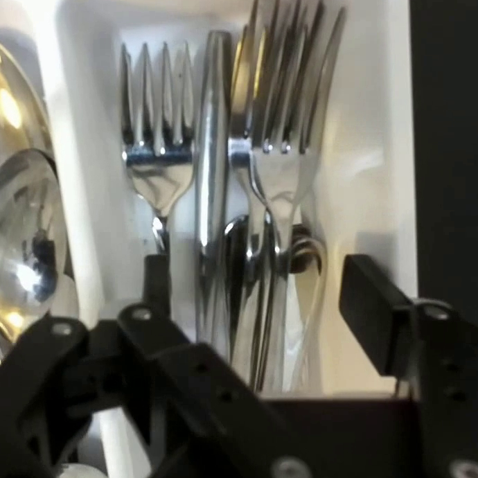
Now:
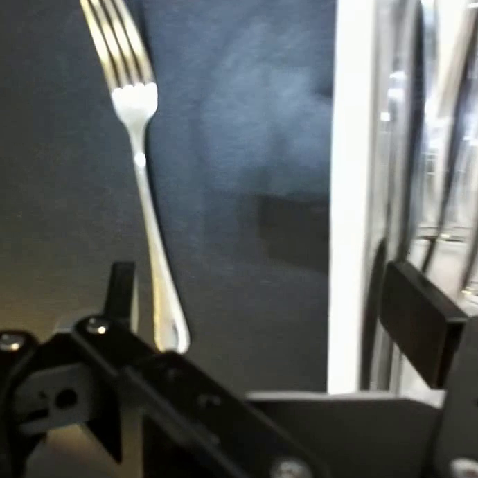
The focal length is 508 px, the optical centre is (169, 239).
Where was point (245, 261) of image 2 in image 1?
out of view
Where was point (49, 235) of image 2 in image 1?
out of view
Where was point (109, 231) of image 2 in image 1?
out of view
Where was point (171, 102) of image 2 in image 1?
out of view
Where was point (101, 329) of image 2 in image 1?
on the gripper
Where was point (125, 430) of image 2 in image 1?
on the gripper
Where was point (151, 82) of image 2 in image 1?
out of view
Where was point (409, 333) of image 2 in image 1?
on the gripper
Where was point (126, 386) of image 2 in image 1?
on the gripper
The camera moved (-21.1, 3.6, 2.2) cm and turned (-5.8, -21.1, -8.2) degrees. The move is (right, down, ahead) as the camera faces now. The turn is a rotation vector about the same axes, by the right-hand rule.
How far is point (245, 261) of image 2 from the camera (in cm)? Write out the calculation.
Same point in image 1: out of view, so can't triangulate
Depth by eye ≈ 27.4 cm
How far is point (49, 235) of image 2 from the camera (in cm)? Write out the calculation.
Same point in image 1: out of view, so can't triangulate
Depth by eye ≈ 31.3 cm
